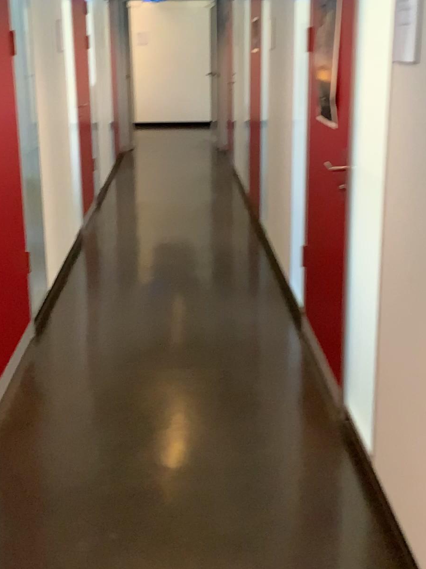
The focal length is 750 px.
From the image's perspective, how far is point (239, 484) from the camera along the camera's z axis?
9.21 ft

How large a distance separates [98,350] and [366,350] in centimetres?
179

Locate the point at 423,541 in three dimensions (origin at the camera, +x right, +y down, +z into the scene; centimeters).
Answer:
(57, 69, 210)

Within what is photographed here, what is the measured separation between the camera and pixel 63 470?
288 cm

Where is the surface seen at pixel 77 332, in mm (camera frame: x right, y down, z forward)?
(-754, 266, 4197)

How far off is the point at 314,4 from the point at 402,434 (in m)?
1.93

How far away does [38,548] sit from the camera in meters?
2.46

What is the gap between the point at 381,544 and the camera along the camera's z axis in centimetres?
247

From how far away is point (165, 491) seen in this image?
276cm

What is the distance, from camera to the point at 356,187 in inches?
106

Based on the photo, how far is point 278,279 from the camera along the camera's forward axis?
4948 mm

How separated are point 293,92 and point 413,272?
2312 mm

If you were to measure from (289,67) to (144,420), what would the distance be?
7.36ft

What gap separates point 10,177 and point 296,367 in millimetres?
1720

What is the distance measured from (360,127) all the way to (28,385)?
1988 mm

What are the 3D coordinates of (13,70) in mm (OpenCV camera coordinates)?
(-1030, -1101, 3775)

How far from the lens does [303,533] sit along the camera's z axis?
2.53 m

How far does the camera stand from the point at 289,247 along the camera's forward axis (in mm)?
4441
